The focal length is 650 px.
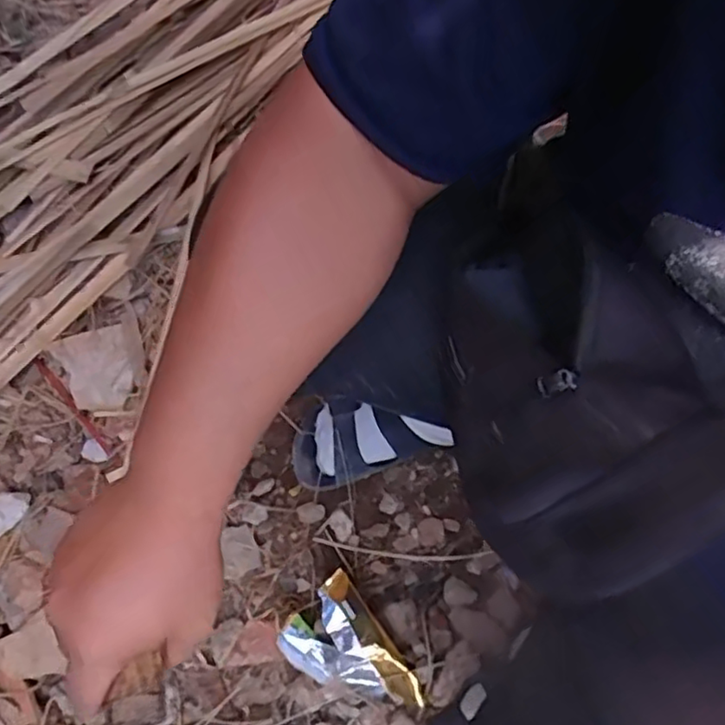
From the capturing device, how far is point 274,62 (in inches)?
34.33

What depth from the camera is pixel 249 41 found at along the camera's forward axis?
2.829 feet

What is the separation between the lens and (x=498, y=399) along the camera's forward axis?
0.318 meters

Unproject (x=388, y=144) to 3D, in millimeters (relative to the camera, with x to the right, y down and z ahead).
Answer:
(12, -102, 308)

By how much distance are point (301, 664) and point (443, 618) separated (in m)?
0.156

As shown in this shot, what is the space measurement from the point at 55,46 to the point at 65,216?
0.275 meters

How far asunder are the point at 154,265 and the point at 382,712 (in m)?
0.586

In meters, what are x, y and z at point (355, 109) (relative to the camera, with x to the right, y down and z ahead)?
(-0.004, -0.117, 0.302)

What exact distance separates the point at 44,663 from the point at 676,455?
650mm

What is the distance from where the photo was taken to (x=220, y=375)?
328 mm

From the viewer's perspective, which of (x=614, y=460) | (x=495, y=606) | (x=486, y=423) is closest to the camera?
(x=614, y=460)

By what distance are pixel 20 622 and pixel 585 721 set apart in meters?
0.570

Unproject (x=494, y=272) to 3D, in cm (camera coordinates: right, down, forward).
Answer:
(7.2, -4.9, 36.2)

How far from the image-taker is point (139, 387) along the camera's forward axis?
0.773 meters

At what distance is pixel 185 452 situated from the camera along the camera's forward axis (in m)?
0.328

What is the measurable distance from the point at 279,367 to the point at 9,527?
1.707ft

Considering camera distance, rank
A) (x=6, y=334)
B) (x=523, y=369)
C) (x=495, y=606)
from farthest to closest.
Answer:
1. (x=6, y=334)
2. (x=495, y=606)
3. (x=523, y=369)

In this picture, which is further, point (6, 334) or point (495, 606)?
point (6, 334)

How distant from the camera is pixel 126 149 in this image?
2.713ft

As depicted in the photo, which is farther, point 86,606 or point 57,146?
point 57,146

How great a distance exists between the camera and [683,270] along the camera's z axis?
270 millimetres

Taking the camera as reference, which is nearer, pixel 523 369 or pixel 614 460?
pixel 614 460

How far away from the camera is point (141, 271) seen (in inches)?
31.93
